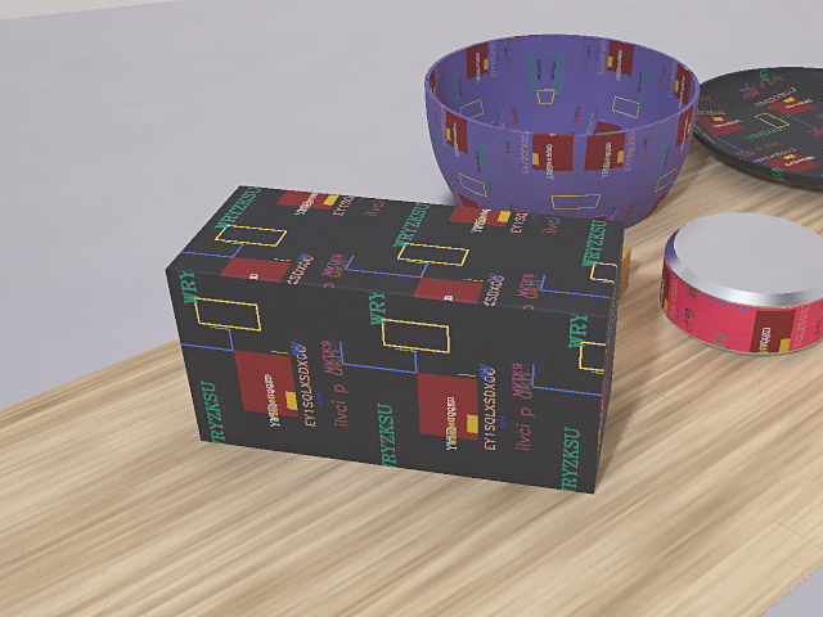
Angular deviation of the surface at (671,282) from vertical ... 1°
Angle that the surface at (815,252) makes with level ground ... 0°
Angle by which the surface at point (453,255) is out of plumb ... 90°
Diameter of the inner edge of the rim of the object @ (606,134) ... 0.15 metres
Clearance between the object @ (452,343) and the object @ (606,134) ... 0.11 metres
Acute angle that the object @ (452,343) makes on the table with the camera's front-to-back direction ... 73°
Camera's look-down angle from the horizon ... 34°
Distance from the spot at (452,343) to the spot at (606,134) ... 0.19 metres
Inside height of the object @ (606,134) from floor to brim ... 0.07 metres
